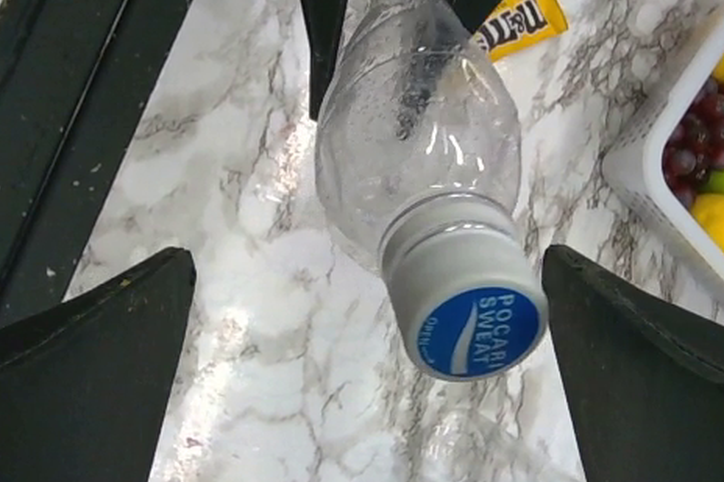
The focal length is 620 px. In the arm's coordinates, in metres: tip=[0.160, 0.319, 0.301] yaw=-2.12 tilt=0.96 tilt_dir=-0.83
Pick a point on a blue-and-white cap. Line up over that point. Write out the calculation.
Blue-and-white cap: at (468, 311)
Where the gripper would land: (364, 262)
Error right in the picture: about 0.009 m
Error up in the picture: about -0.007 m
Picture right, in the arm's axes = (cos(yaw), sin(yaw)) = (cos(-2.12), sin(-2.12)) = (-0.522, -0.853)
Picture up, in the arm's axes = (-sin(yaw), cos(yaw)) = (0.853, -0.522)
Move = error right * picture right + error up * picture up = 0.009 * (-0.522, -0.853) + (-0.007) * (0.853, -0.522) = (-0.011, -0.004) m
New position = tip + move = (0.160, 0.319) + (-0.011, -0.004) = (0.149, 0.315) m
Distance to move = sqrt((-0.011)^2 + (-0.004)^2) = 0.012 m
Lined up before the move (within 0.02 m)? 0.012 < 0.02, so yes
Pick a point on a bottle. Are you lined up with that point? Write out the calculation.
Bottle: at (409, 139)
Where the gripper would land: (364, 262)
Error right in the picture: about 0.013 m
Error up in the picture: about 0.030 m
Picture right, in the arm's axes = (cos(yaw), sin(yaw)) = (cos(-2.12), sin(-2.12)) = (-0.522, -0.853)
Picture up, in the arm's axes = (-sin(yaw), cos(yaw)) = (0.853, -0.522)
Move = error right * picture right + error up * picture up = 0.013 * (-0.522, -0.853) + 0.030 * (0.853, -0.522) = (0.019, -0.027) m
New position = tip + move = (0.160, 0.319) + (0.019, -0.027) = (0.179, 0.292) m
Distance to move = sqrt(0.019^2 + (-0.027)^2) = 0.033 m
Lined up (within 0.02 m)? 0.033 >= 0.02, so no
